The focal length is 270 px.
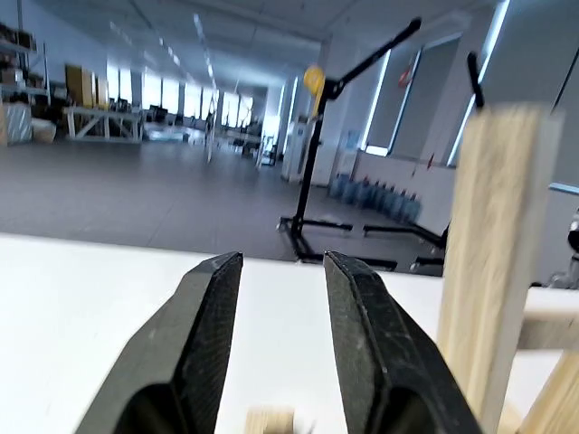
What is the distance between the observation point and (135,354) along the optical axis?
0.186ft

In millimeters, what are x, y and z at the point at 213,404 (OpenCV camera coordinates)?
(-18, 41, 67)

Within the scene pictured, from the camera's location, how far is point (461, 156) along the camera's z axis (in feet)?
0.425

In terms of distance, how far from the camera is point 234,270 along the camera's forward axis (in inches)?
3.40

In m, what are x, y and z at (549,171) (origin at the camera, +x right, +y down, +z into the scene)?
(0.109, -0.027, 0.114)

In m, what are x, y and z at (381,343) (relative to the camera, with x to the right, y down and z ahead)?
(0.019, 0.022, 0.057)

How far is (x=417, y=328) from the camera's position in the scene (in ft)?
0.200

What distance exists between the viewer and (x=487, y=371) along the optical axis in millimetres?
130

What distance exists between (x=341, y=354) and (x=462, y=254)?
0.310 feet

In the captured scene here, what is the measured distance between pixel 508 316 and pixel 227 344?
0.128 metres

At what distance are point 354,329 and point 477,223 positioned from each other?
97 mm

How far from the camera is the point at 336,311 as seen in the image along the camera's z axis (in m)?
0.081

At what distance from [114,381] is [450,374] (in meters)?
0.068

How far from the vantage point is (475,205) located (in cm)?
12.5

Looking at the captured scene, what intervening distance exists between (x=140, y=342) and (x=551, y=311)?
0.200 metres

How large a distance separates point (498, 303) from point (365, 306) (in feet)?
0.327

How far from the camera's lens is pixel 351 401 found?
0.214 feet

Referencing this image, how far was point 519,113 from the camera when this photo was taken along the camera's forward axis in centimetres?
10.8
